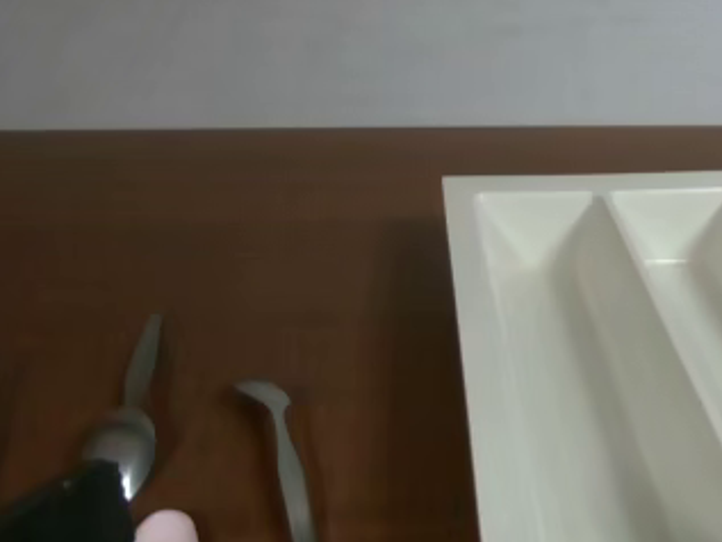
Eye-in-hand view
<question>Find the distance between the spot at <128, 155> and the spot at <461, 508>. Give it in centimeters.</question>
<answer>40.7</answer>
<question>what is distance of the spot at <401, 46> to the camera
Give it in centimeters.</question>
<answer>58.1</answer>
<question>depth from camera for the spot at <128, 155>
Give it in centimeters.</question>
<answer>59.3</answer>
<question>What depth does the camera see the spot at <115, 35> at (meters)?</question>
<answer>0.595</answer>
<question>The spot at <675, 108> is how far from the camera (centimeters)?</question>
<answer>58.8</answer>
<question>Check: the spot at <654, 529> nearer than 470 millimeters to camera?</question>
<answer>yes</answer>
